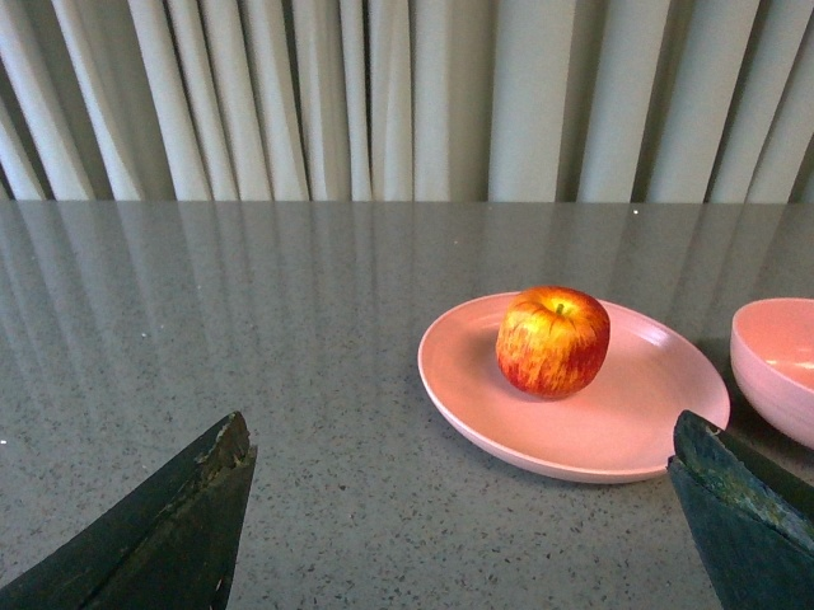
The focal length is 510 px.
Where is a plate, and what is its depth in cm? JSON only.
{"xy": [608, 432], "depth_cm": 31.2}
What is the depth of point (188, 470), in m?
0.079
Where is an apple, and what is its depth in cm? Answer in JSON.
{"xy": [555, 327], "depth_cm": 30.2}
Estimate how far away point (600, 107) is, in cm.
66.4
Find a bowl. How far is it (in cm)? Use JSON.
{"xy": [772, 329], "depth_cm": 35.8}
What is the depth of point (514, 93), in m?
0.646
